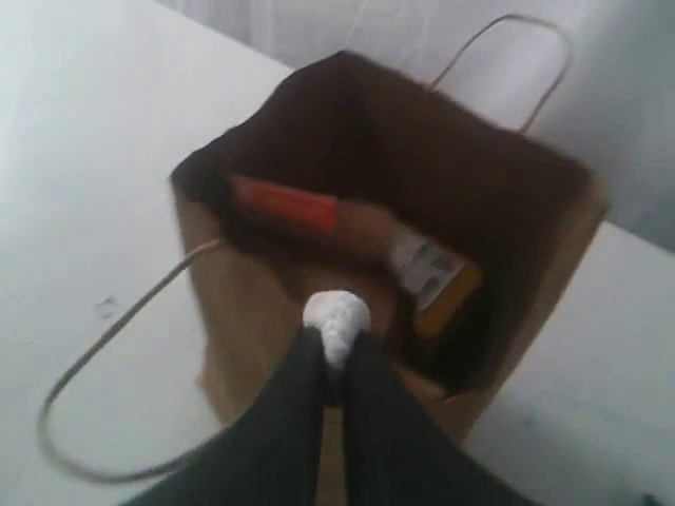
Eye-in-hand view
Which is closer to the camera if you compare pixel (285,164) and pixel (622,366)?
That would be pixel (285,164).
Please estimate how far pixel (432,332) lies from pixel (622,366). Roughly is fine.
I'd say 29 cm.
Farther one, pixel (441,276) or pixel (214,175)?
Pixel (441,276) is the more distant one.
Which one is closer to the lens, pixel (432,332) or pixel (542,337), in this image?
It looks like pixel (432,332) is nearer.
Find out if pixel (307,118) is farther than 29 cm from the camera
yes
I'm wondering how far pixel (441,276) is from pixel (542,337). Roughly is fine.
Approximately 23 cm.
